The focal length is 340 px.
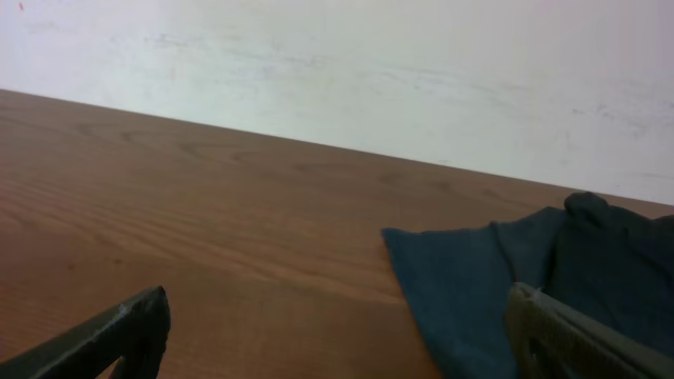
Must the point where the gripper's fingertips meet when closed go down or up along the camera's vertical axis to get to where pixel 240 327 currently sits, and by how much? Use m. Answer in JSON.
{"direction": "down", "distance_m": 0.080}

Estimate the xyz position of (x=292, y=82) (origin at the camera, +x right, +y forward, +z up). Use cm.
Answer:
(-7.1, 57.8, 17.9)

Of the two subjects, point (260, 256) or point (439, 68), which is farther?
point (439, 68)

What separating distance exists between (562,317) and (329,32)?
0.536 meters

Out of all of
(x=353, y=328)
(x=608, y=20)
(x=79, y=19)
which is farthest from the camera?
(x=79, y=19)

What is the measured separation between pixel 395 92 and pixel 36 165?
1.733 feet

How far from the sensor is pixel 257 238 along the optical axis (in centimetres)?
37.8

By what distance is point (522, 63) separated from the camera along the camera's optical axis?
51.2 cm

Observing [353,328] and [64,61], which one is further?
[64,61]

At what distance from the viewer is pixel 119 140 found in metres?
0.550

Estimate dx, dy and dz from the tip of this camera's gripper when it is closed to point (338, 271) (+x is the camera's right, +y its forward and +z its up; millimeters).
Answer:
(5, 255, -50)

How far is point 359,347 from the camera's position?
10.84 inches

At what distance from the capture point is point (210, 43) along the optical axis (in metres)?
0.572

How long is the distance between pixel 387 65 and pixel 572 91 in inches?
11.22

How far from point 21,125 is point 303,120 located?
465mm

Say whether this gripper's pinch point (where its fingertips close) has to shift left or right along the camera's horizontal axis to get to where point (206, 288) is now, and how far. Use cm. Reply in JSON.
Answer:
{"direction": "left", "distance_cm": 11.6}

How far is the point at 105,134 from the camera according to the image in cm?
56.4

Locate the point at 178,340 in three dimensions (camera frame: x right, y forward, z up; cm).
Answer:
(-12.1, 26.4, -11.9)

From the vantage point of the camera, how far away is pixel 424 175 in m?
0.558

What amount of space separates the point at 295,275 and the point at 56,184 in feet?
1.096

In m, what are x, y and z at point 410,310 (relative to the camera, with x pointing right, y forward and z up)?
(0.070, 0.314, -0.112)

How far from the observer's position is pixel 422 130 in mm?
580

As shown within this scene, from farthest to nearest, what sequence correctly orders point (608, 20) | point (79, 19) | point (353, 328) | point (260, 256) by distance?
point (79, 19)
point (608, 20)
point (260, 256)
point (353, 328)

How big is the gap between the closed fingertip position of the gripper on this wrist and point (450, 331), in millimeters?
245

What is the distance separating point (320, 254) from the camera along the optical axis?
36.7cm

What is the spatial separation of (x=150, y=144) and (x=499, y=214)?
0.544 meters

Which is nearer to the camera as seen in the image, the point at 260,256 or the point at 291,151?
the point at 260,256
